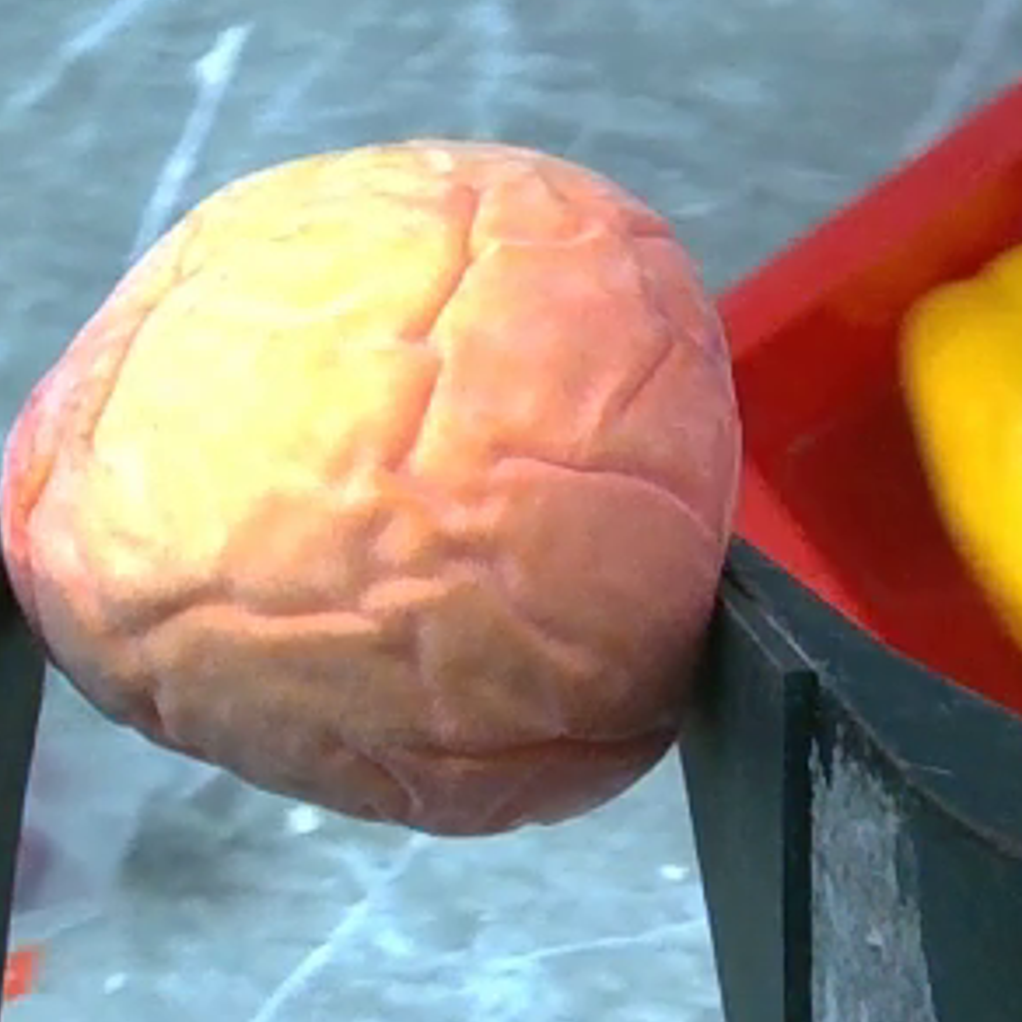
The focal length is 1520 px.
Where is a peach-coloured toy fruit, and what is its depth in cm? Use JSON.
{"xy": [369, 502], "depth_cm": 11.2}
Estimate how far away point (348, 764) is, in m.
0.12
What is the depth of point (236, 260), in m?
0.12
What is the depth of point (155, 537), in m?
0.12
